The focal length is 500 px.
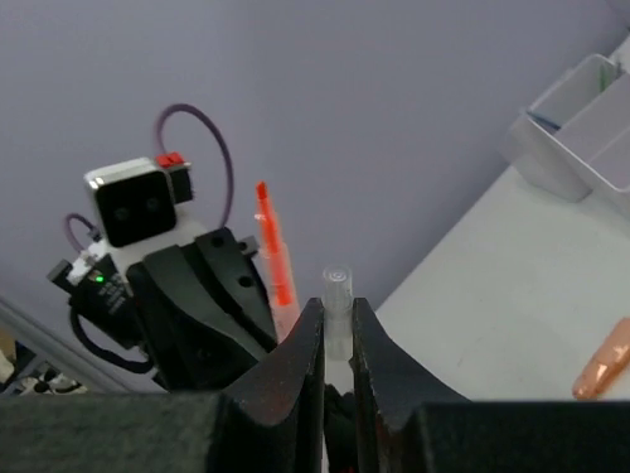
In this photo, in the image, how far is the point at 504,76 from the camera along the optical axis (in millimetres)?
818

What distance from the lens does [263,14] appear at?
745mm

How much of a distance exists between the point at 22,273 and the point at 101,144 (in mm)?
230

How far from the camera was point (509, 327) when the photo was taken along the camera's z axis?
0.533m

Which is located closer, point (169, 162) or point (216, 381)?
point (216, 381)

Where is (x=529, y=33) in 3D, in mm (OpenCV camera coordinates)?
(361, -341, 809)

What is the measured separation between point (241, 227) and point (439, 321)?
1.137 ft

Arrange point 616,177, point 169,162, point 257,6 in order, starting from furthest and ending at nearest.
point 257,6, point 616,177, point 169,162

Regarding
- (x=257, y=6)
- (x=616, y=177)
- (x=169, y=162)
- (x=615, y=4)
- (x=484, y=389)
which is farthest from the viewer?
(x=615, y=4)

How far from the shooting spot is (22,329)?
768mm

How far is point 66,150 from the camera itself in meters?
0.744

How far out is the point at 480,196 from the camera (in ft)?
2.799

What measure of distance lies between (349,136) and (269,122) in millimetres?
130

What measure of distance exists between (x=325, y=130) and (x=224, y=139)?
158 millimetres

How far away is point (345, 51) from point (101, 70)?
361mm

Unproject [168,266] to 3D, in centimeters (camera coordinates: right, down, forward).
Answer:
(-7.6, 1.6, 26.3)

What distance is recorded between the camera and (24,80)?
71.6cm

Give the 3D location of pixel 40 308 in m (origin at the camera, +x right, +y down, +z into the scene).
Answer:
(-0.421, 0.111, 0.782)

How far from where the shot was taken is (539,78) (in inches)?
32.60

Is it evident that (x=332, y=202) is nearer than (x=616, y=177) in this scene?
No

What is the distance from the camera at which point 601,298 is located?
0.459 meters

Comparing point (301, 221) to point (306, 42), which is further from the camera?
point (301, 221)

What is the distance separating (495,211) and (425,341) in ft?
0.773
